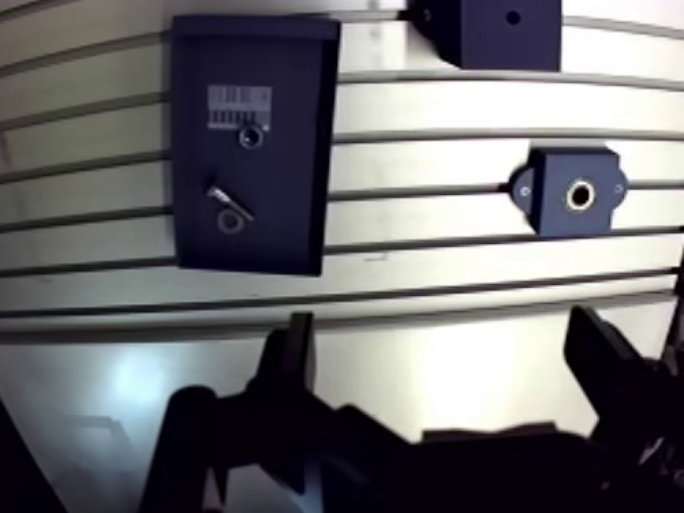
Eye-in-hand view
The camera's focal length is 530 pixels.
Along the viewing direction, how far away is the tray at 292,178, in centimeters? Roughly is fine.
Looks like 43 centimeters.
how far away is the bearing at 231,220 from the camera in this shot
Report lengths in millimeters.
I'd estimate 441 millimeters.
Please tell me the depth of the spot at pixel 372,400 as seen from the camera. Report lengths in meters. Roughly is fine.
Estimated at 0.53 meters.
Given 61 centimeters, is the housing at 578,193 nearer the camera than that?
yes
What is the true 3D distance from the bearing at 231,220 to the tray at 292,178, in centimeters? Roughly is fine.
I'd say 6 centimeters.
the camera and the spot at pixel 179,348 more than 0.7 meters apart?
no
